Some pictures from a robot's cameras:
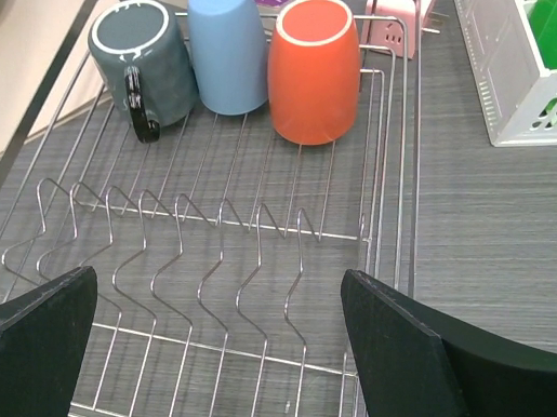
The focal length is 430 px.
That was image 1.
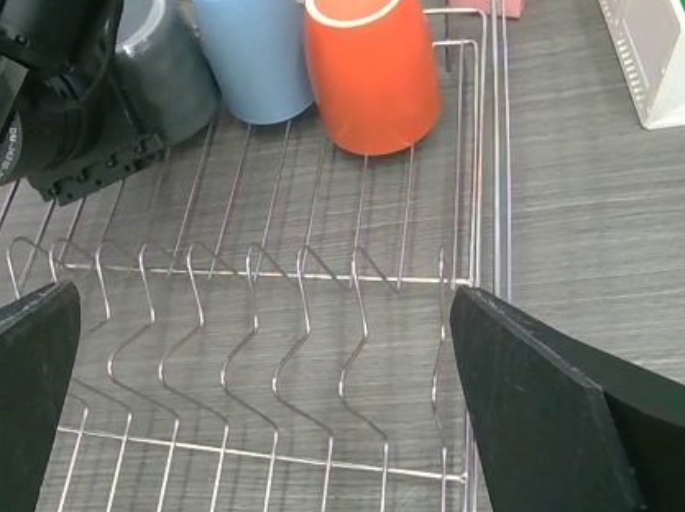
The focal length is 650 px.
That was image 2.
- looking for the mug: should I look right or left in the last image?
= left
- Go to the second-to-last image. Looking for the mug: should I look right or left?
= left
